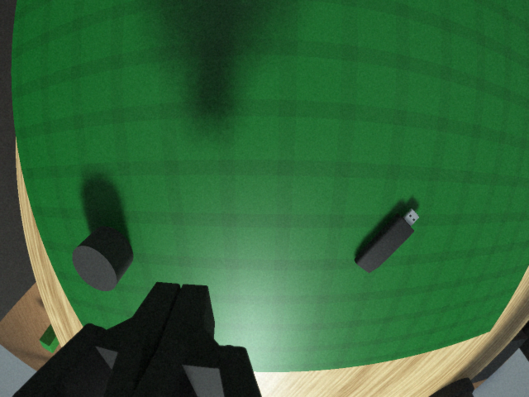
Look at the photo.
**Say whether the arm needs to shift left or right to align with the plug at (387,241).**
right

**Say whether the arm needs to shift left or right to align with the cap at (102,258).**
left

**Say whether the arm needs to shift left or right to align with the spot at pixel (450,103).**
right

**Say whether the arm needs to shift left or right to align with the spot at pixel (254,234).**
right

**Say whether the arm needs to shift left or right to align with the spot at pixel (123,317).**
left

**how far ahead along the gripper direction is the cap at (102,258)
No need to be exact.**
2 cm

